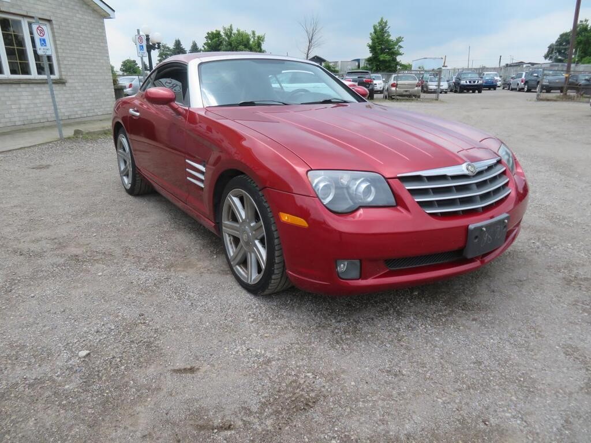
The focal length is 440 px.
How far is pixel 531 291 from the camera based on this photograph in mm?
2809

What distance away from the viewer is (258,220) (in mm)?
2555

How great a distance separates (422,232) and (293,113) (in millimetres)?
1353

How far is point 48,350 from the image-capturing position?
2229mm

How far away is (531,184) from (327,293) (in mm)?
4272

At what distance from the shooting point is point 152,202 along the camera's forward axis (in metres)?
4.80

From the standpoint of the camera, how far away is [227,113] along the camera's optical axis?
9.72 ft

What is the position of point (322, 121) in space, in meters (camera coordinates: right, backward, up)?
(0.17, -2.85, 0.65)

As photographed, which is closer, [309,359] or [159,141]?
[309,359]

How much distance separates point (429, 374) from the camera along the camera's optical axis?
206 centimetres

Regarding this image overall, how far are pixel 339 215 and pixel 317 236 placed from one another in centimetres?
15

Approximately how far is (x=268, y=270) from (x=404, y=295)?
0.91 metres

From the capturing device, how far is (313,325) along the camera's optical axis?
8.05 feet

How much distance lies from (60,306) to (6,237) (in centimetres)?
166

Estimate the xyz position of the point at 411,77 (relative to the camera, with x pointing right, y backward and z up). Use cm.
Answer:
(680, -2580, 849)

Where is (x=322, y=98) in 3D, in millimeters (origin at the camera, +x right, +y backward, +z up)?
(226, -3629, 1013)

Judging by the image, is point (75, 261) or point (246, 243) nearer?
point (246, 243)

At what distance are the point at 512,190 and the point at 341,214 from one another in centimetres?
124

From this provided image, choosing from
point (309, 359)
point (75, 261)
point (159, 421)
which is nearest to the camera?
point (159, 421)

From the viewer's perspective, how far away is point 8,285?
115 inches

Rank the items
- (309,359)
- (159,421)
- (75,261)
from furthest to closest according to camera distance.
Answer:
(75,261) > (309,359) > (159,421)

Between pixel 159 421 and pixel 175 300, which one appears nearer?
pixel 159 421

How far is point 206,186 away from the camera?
293cm
